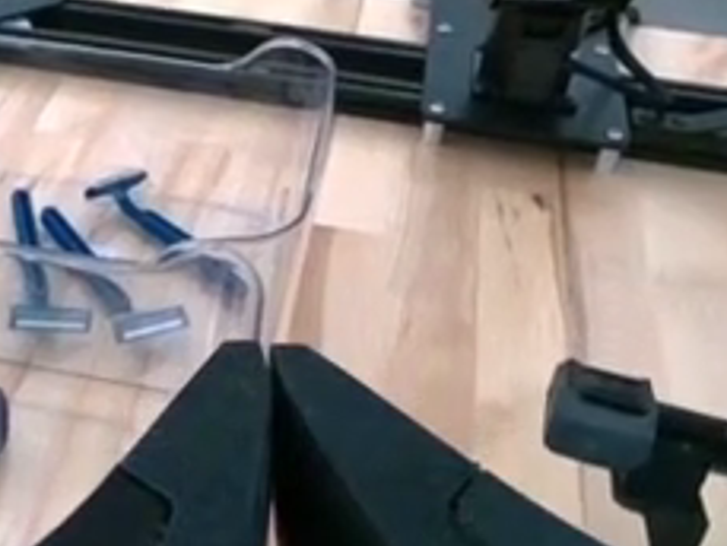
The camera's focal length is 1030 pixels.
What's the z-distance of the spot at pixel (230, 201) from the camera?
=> The spot at pixel (230, 201) sits about 59.1 centimeters away.
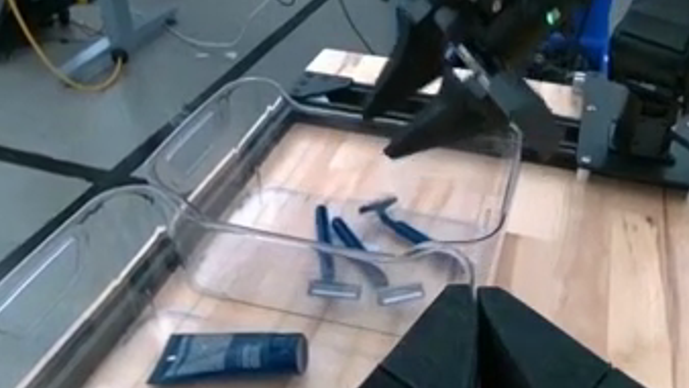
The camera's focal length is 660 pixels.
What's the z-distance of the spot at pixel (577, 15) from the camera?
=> The spot at pixel (577, 15) sits about 40.4 centimeters away.
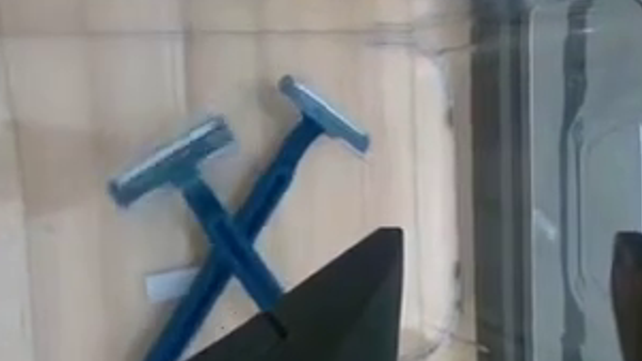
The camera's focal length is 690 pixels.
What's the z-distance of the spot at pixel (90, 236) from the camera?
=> The spot at pixel (90, 236) sits about 24.3 centimeters away.
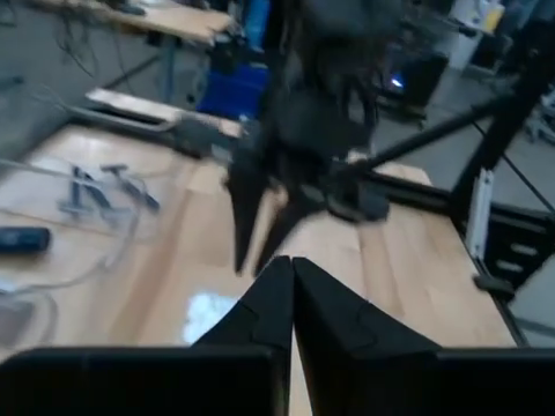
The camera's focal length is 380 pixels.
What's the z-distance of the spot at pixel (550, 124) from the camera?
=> The spot at pixel (550, 124) sits about 422.5 centimeters away.
